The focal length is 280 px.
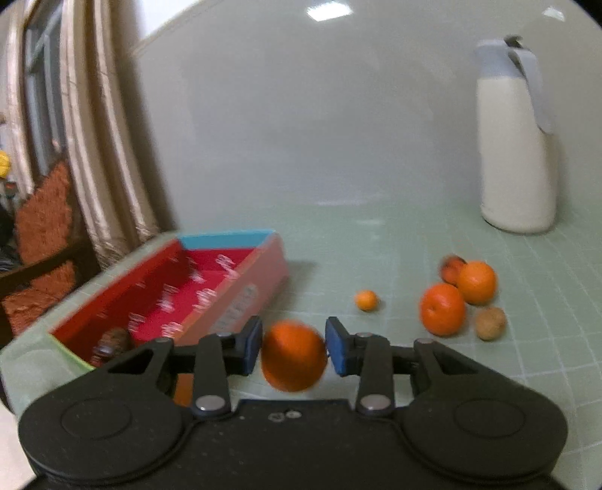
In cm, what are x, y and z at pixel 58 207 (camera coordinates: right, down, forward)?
(-84.4, -17.0, 72.8)

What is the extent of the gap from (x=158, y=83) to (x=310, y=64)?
414mm

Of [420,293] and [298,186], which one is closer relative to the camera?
[420,293]

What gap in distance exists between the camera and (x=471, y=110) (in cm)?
34.9

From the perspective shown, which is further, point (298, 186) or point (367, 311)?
point (298, 186)

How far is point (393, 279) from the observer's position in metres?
0.283

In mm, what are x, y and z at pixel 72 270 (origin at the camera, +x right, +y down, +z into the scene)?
(-727, 51, 708)

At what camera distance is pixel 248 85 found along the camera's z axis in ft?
1.599

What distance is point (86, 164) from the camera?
22.33 inches

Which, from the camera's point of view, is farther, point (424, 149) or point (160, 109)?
point (160, 109)

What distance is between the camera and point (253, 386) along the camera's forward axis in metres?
0.196

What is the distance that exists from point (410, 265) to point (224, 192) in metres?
0.469

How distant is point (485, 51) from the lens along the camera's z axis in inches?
8.82

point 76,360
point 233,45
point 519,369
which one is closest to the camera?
point 519,369

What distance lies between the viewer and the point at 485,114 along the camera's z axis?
27.1 centimetres

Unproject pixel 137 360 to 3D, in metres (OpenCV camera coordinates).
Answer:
(-0.049, 0.033, 0.074)

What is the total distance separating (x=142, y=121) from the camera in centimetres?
63.2

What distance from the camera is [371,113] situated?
427mm

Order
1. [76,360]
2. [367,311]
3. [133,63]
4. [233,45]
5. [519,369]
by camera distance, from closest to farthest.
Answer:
[519,369] < [76,360] < [367,311] < [233,45] < [133,63]

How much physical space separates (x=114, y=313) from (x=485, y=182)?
1.700 ft

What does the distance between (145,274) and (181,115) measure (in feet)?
1.477

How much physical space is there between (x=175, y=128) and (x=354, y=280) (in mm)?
583

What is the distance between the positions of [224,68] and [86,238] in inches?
24.66
